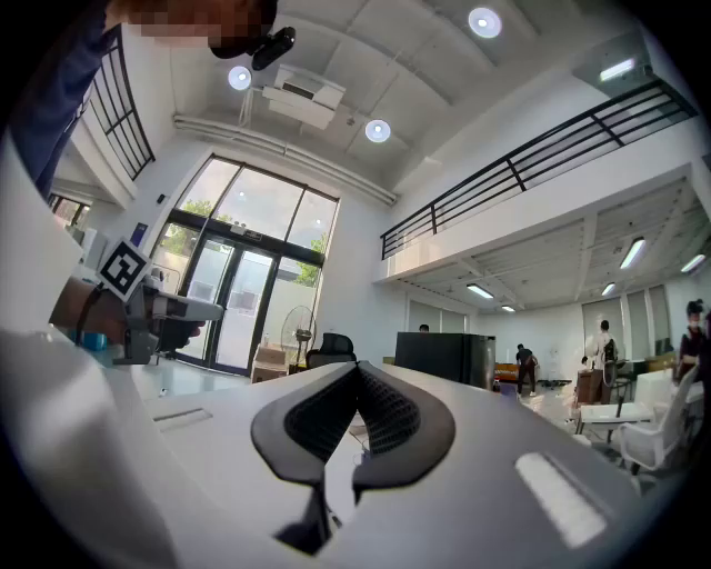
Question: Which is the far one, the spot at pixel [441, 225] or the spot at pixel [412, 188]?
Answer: The spot at pixel [412, 188].

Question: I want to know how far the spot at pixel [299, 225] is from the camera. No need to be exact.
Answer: 3.6 m.

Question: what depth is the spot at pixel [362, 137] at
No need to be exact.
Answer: 3.5 m.

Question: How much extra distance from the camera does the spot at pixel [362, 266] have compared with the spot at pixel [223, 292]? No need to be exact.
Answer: 1.2 m.

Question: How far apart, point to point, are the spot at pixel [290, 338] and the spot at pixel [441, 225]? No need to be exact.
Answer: 3.1 m.

